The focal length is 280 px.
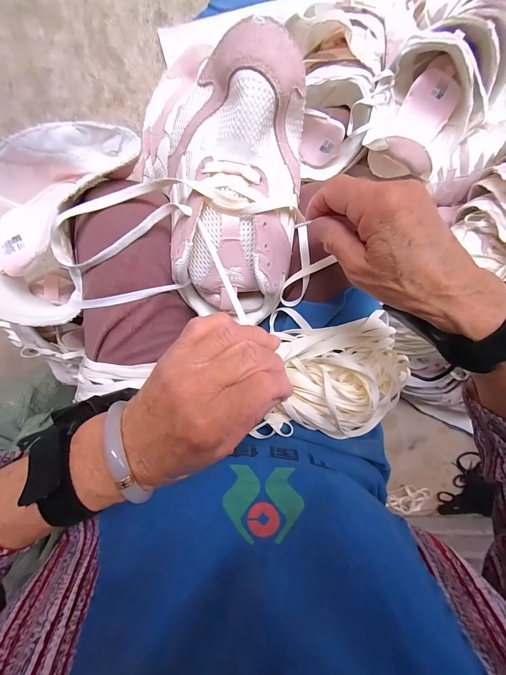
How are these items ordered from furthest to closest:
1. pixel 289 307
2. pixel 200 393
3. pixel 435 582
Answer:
1. pixel 289 307
2. pixel 435 582
3. pixel 200 393

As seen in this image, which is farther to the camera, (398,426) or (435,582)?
(398,426)

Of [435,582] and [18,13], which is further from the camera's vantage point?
[18,13]

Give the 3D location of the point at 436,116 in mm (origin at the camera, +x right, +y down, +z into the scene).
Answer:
(337, -406, 516)

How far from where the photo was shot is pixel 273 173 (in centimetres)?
23.6

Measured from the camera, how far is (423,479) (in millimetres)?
862

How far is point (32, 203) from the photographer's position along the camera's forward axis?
0.313 m

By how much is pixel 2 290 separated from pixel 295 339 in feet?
1.044

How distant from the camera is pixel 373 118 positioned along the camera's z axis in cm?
51.3

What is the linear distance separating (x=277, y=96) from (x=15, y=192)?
0.950 feet

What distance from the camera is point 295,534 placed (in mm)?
211

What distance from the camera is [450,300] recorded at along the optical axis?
0.171 metres

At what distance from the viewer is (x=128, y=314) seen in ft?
0.887

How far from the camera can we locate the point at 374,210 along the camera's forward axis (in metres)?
0.171

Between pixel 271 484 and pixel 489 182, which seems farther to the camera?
pixel 489 182

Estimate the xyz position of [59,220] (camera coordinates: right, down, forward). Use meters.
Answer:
(-0.164, -0.099, 0.238)

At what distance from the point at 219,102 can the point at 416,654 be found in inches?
14.88

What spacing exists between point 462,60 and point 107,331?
2.189ft

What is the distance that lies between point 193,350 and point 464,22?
26.86 inches

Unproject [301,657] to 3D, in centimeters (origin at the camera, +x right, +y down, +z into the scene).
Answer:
(2.4, 15.7, 13.8)

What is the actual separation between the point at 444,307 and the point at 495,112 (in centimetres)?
70.3

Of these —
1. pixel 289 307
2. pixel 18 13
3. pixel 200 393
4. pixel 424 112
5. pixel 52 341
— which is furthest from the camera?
pixel 18 13

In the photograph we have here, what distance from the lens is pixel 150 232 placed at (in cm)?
25.7
